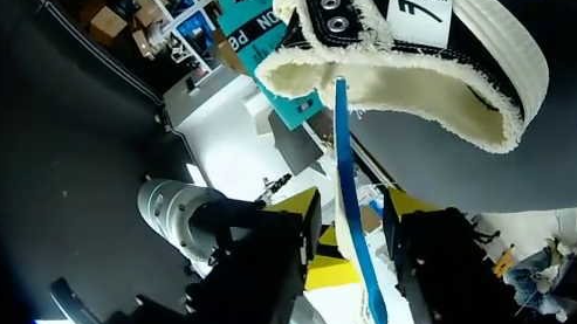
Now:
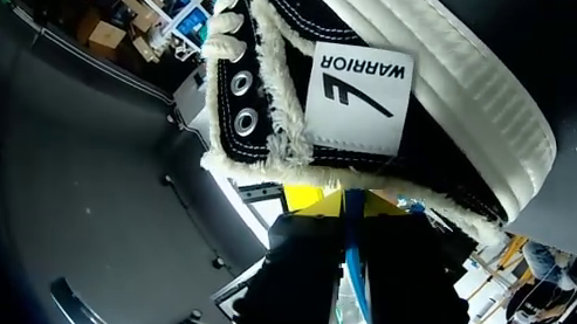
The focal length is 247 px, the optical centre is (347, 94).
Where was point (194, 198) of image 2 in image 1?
hidden
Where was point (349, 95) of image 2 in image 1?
[415, 9]
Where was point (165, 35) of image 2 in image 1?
[164, 34]
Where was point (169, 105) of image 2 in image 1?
[158, 106]
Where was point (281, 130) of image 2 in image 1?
[370, 28]
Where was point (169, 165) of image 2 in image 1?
[150, 166]
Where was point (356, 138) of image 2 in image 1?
[421, 34]
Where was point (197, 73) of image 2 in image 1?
[189, 77]
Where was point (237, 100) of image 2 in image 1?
[327, 12]
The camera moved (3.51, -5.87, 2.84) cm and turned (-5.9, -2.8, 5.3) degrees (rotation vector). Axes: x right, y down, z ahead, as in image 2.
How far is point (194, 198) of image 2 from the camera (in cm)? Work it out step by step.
In image 1: hidden, so can't triangulate
Depth by eye ~ 296.6 cm
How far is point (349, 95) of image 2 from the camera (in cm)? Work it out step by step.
In image 1: (415, 9)
Lens distortion: too large to triangulate
Depth by eye ~ 8.1 cm
